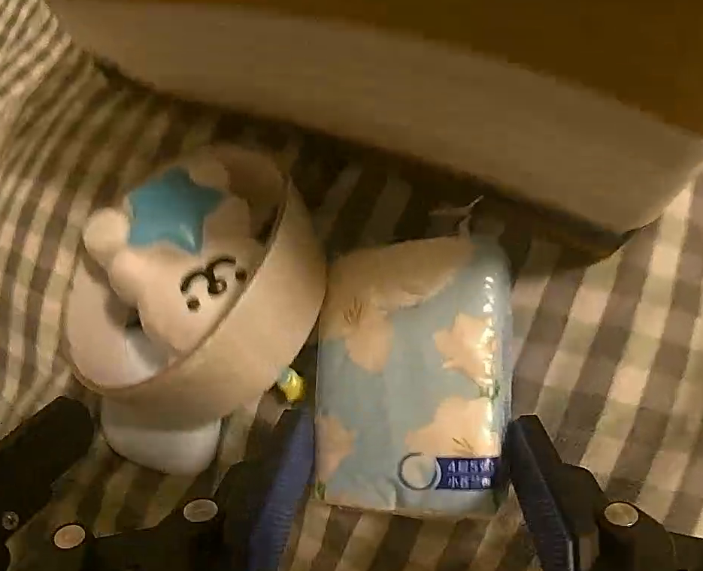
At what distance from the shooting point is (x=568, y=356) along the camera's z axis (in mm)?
126

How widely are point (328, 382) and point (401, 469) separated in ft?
0.09

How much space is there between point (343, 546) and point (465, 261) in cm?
9.7

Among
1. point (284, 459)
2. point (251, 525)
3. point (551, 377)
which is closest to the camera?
point (251, 525)

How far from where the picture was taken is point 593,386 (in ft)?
0.39

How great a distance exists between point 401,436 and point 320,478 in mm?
25

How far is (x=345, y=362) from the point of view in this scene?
11.4 centimetres

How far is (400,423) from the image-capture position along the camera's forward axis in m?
0.10

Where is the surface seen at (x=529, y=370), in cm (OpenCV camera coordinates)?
(5.3, 2.6, 12.9)

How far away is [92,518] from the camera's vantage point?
0.442 ft

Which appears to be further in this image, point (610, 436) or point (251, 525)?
point (610, 436)

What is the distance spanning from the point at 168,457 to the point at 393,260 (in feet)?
0.31

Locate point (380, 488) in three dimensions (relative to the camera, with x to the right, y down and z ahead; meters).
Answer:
(0.006, 0.049, 0.103)

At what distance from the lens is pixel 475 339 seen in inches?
4.13

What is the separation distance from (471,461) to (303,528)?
0.07 meters

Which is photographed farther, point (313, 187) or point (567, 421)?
point (313, 187)

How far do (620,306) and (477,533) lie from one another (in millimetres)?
81

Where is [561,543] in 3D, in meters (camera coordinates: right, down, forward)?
(0.036, 0.046, 0.067)

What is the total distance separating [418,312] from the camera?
0.366 feet

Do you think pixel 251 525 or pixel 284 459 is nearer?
pixel 251 525

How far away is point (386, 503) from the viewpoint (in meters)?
0.10

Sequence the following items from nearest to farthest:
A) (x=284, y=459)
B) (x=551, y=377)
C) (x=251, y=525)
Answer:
1. (x=251, y=525)
2. (x=284, y=459)
3. (x=551, y=377)

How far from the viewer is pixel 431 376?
10.6 cm
